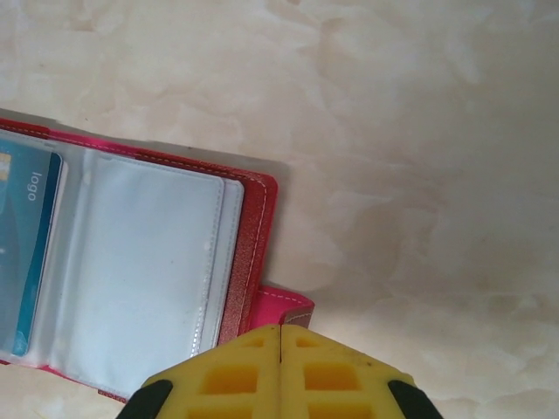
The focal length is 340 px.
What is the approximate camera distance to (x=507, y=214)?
11.8 cm

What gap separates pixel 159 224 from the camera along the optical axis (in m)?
0.13

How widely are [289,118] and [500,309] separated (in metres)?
0.10

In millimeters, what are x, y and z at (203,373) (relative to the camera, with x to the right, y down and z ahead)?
(-15, 31, 67)

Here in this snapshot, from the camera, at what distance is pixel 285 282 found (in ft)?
0.43

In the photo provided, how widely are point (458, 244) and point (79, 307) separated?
0.15 metres

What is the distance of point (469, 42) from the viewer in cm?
11.7

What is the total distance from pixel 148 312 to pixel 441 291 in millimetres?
110

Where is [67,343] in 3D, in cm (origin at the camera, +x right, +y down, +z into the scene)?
(-8.9, 5.5, 14.3)

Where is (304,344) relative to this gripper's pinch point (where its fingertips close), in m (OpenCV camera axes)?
(0.005, -0.005, -0.013)

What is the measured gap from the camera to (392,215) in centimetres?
12.4

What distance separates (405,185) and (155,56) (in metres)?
0.11

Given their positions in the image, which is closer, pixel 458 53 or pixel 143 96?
pixel 458 53

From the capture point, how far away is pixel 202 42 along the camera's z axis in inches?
5.26

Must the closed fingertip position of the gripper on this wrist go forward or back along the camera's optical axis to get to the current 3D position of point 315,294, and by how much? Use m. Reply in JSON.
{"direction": "forward", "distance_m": 0.037}

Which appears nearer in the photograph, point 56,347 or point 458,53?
point 458,53

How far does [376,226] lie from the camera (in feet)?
0.41

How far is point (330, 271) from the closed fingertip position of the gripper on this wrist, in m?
0.04

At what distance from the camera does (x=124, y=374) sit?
0.14 meters

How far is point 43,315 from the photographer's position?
14.1 centimetres

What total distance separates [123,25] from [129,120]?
39mm

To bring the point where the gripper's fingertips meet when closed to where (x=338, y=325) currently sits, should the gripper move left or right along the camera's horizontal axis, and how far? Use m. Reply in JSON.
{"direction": "right", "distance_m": 0.021}

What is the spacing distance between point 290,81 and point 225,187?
4.6cm

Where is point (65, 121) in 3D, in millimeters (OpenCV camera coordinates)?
(-92, -39, 145)
